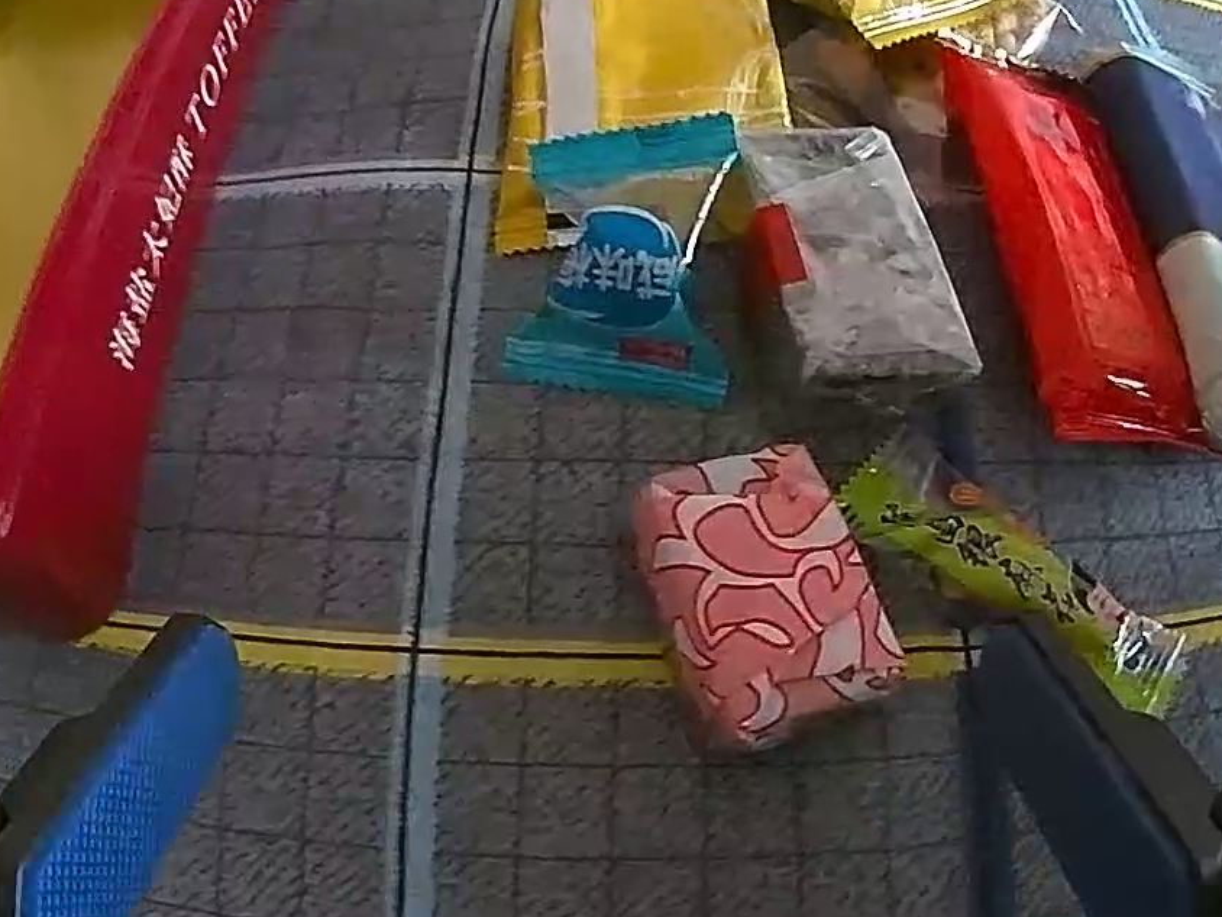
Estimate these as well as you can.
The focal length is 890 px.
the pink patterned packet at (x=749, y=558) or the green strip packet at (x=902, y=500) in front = the pink patterned packet
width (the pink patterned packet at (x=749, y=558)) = 3 centimeters
